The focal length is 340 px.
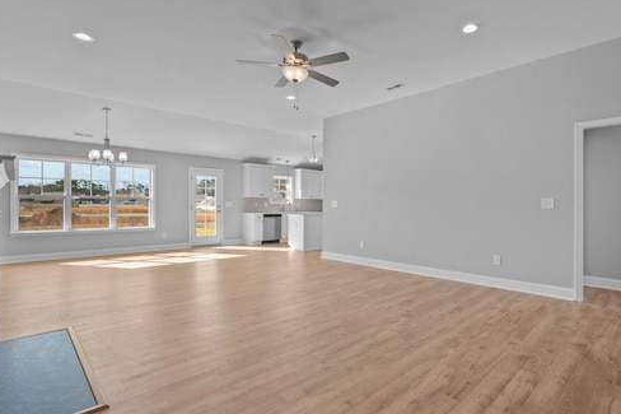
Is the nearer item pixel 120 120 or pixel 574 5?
pixel 574 5

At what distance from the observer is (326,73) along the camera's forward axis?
4.35 m

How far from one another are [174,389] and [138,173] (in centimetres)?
740

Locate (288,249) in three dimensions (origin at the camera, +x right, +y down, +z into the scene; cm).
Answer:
(-52, 104, 860)

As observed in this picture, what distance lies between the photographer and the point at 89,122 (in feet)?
22.0

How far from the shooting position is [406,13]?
2894 millimetres

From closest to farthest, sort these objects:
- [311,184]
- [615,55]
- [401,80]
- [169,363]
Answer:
[169,363], [615,55], [401,80], [311,184]

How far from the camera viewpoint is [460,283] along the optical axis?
4529mm

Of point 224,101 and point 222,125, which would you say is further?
point 222,125

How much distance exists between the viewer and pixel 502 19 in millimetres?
2938

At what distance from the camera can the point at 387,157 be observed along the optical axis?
5598mm

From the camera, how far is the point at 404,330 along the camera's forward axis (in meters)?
2.94

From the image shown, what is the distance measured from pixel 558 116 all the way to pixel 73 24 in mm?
5179

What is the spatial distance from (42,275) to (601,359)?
712 cm

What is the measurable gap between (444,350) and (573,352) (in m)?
0.97

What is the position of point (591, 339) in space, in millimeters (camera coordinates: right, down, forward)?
(2329, 1094, 2640)

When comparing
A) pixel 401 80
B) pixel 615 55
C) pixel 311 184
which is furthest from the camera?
pixel 311 184

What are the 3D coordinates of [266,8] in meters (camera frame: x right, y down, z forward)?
(-0.37, -1.73, 2.90)

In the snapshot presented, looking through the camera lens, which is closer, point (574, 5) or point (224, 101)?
point (574, 5)

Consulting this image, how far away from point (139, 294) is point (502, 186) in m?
4.79

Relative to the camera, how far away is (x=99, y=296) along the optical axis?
14.4ft

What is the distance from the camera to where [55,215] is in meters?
7.47

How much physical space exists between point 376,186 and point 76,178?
648cm
